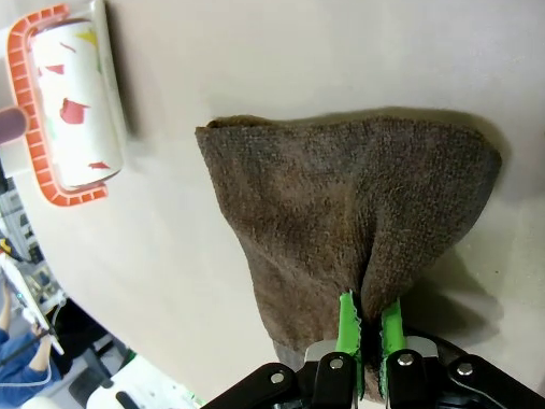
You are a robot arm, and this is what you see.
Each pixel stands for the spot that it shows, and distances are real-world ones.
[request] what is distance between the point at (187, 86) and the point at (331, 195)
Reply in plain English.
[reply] It comes to 10.7 centimetres.
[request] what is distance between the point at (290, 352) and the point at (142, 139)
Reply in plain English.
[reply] It comes to 17.0 centimetres.
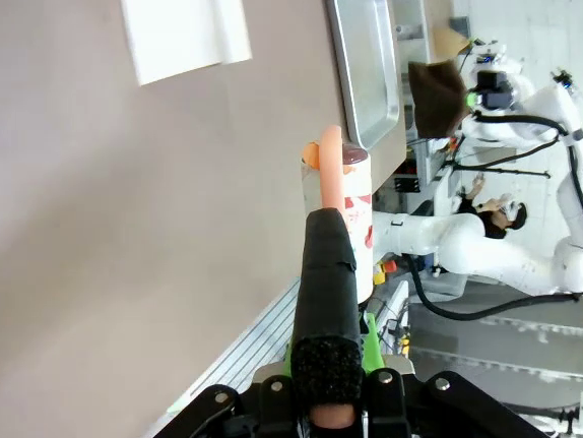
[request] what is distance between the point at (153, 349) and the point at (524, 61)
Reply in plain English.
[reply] It comes to 430.5 centimetres.
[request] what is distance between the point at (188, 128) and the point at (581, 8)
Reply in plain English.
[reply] It comes to 430.1 centimetres.
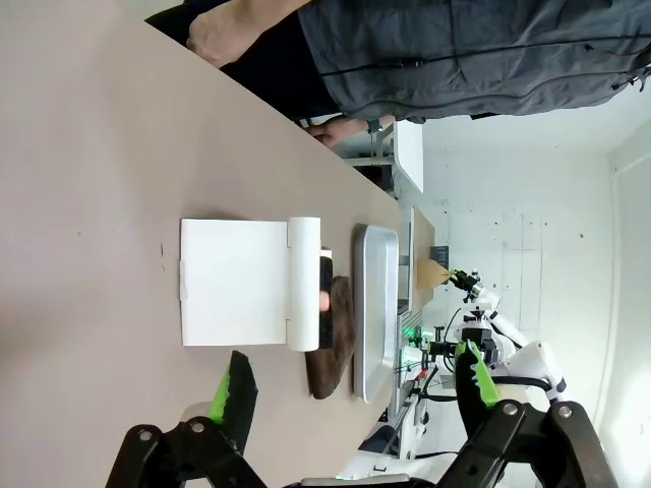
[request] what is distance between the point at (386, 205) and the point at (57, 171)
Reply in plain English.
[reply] It comes to 82.2 centimetres.
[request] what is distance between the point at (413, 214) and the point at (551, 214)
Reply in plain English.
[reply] It comes to 254.7 centimetres.
